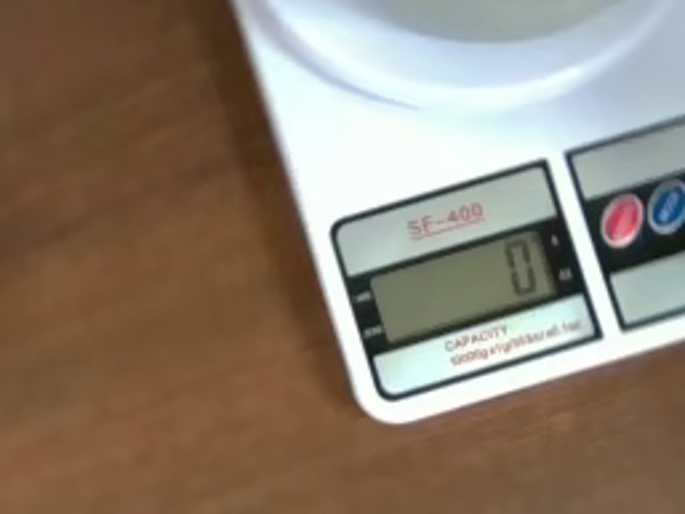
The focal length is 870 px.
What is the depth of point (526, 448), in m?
0.264
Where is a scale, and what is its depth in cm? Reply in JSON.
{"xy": [561, 185], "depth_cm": 25.6}
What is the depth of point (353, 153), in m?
0.259
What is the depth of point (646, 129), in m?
0.257
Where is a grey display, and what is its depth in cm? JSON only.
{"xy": [441, 291], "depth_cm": 25.5}
